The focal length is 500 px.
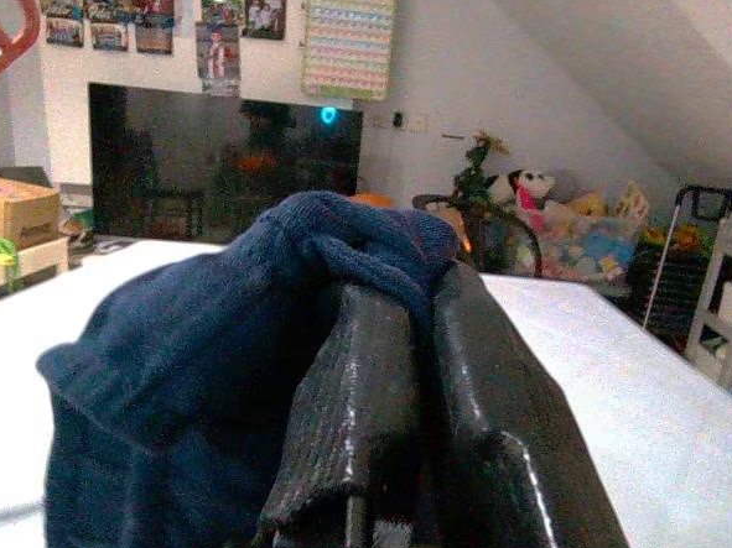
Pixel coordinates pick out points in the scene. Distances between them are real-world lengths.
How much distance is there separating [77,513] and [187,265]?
73mm

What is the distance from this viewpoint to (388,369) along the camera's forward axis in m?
0.063

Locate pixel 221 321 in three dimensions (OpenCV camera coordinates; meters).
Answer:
(-0.023, 0.008, 0.081)

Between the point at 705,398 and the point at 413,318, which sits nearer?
the point at 413,318

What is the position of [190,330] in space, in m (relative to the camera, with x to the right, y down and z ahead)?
(-0.028, 0.009, 0.080)

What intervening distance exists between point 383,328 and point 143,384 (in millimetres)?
39

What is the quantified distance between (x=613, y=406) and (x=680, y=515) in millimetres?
141

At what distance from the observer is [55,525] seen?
0.399ft

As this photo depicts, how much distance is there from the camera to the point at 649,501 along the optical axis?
0.331 m

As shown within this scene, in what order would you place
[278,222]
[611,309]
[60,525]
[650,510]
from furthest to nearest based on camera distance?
[611,309] → [650,510] → [60,525] → [278,222]

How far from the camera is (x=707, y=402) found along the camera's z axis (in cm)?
48.5

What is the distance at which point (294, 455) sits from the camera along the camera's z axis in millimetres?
60

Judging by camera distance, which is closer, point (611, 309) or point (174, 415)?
point (174, 415)

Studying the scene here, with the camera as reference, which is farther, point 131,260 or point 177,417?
point 131,260

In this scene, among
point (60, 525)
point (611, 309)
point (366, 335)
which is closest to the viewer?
point (366, 335)

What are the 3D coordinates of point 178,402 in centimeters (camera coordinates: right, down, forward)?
(-3.0, 2.0, 8.0)

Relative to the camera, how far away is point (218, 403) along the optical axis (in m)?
0.085

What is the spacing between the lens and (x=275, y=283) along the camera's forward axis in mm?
84

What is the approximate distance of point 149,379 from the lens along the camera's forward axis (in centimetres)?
7.9

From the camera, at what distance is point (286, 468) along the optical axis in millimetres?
61

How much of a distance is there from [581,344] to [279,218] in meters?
0.586
